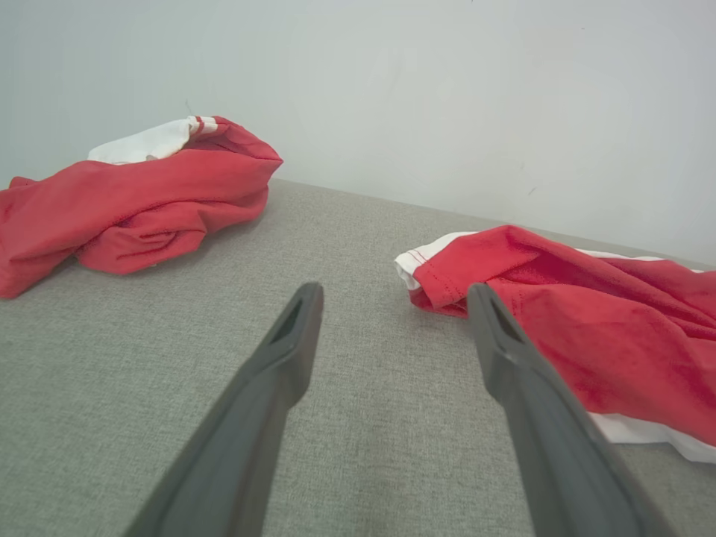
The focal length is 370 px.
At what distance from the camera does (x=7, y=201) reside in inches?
12.33

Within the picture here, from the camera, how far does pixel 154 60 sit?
0.575m

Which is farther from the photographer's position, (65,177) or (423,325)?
(65,177)

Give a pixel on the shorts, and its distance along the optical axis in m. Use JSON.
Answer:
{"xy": [650, 350], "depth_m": 0.203}

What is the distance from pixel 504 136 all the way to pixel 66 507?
63.9 cm

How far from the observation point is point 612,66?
0.510m

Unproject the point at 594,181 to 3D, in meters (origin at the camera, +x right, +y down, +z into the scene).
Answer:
(0.401, -0.149, 0.593)

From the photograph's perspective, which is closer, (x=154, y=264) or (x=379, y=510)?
(x=379, y=510)

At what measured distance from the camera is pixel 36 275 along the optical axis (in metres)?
0.251

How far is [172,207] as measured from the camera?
26.6cm

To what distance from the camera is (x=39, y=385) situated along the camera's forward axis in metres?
0.195

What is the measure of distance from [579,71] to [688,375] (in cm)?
49.8

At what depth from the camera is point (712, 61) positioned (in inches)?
19.27

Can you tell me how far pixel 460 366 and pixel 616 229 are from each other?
584 mm

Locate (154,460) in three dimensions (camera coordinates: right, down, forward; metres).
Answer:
(-0.097, 0.091, 0.170)

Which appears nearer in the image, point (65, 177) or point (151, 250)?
point (151, 250)

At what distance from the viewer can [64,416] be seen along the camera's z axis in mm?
182

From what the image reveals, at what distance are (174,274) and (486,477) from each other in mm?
245
